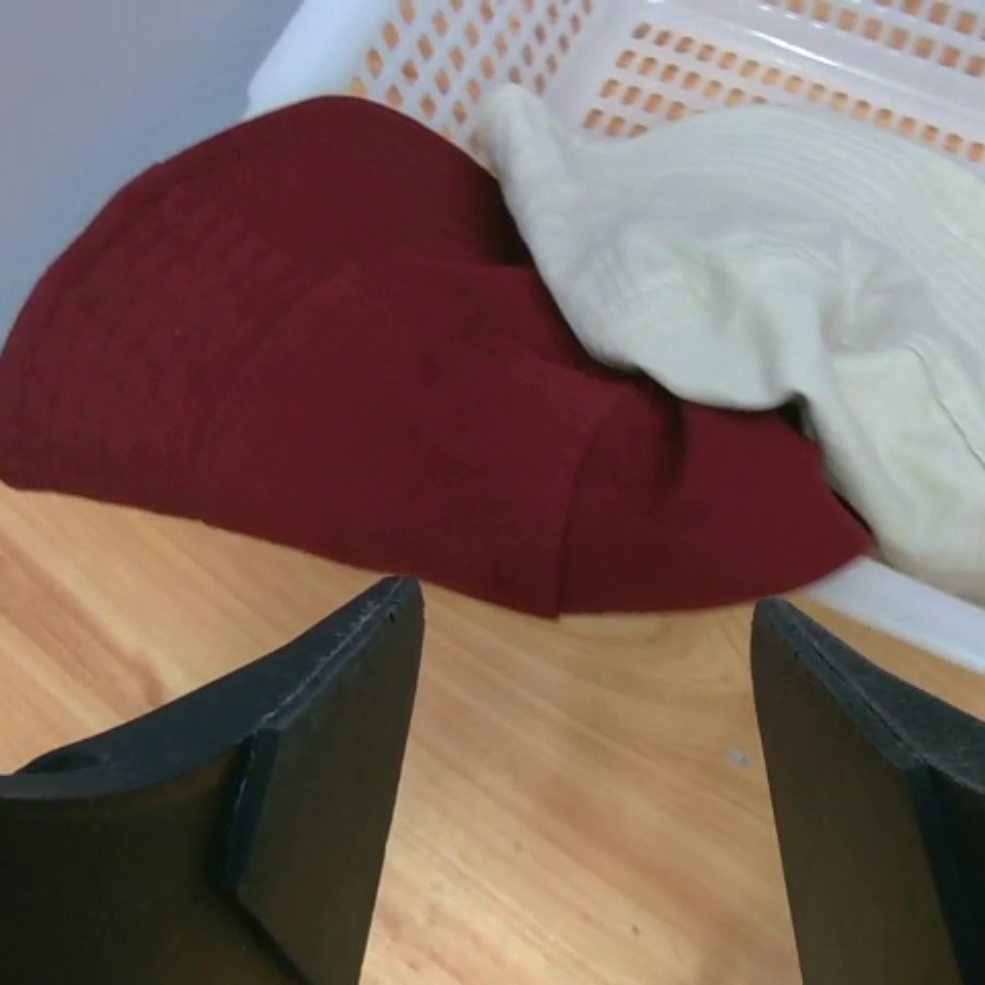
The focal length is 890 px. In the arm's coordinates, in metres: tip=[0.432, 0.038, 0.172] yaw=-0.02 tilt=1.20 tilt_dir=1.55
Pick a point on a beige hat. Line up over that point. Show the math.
Beige hat: pixel (782, 261)
Where the gripper would land: (595, 708)
Offset right in the picture ≈ 0.045 m
Offset up in the picture ≈ 0.095 m
Picture right, in the arm's axes = (cos(yaw), sin(yaw)) = (cos(-0.02), sin(-0.02)) = (1.000, -0.020)
Picture up, in the arm's axes = (-sin(yaw), cos(yaw)) = (0.020, 1.000)
Move = offset right × picture right + offset up × picture up = 0.045 × (1.000, -0.020) + 0.095 × (0.020, 1.000) = (0.047, 0.094) m
Goal = tip + move = (0.432, 0.038) + (0.047, 0.094) = (0.479, 0.132) m
Distance to move = √(0.047² + 0.094²) = 0.105 m
Lined up before the move (within 0.02 m)? 0.105 ≥ 0.02, so no
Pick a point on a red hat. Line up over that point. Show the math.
Red hat: pixel (300, 374)
Where the gripper would land: (595, 708)
Offset right in the picture ≈ -0.065 m
Offset up in the picture ≈ 0.058 m
Picture right, in the arm's axes = (cos(yaw), sin(yaw)) = (cos(-0.02), sin(-0.02)) = (1.000, -0.020)
Picture up, in the arm's axes = (-sin(yaw), cos(yaw)) = (0.020, 1.000)
Move = offset right × picture right + offset up × picture up = -0.065 × (1.000, -0.020) + 0.058 × (0.020, 1.000) = (-0.064, 0.059) m
Goal = tip + move = (0.432, 0.038) + (-0.064, 0.059) = (0.368, 0.097) m
Distance to move = √((-0.064)² + 0.059²) = 0.087 m
Lined up before the move (within 0.02 m)? 0.087 ≥ 0.02, so no
